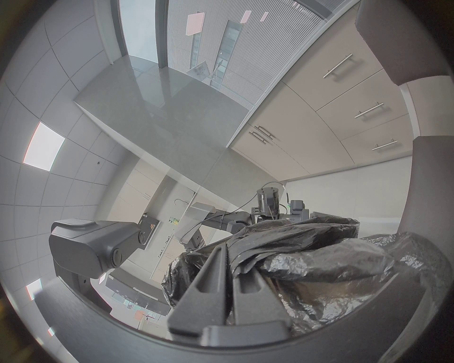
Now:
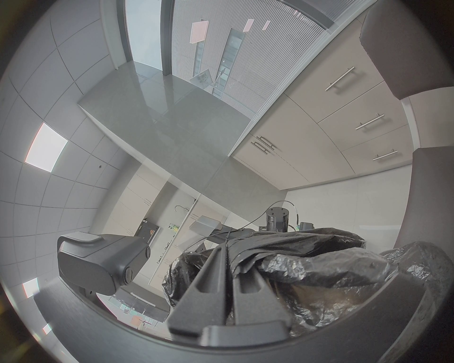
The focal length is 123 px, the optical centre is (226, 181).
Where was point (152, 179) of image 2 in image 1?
[151, 173]
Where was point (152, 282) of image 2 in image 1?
[154, 276]
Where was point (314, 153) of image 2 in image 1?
[312, 142]
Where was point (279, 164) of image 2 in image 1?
[277, 154]
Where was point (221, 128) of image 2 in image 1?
[219, 119]
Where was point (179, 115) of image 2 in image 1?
[176, 108]
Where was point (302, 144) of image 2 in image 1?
[300, 133]
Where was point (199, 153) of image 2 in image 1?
[197, 144]
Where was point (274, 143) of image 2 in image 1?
[272, 132]
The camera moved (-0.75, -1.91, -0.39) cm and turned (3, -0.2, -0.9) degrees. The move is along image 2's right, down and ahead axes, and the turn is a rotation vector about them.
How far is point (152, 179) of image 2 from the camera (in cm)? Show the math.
In image 1: (151, 173)
Lens distortion: too large to triangulate
Depth ≈ 242.0 cm
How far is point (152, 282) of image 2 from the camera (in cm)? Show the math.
In image 1: (154, 276)
Lens distortion: too large to triangulate
Depth ≈ 189.2 cm
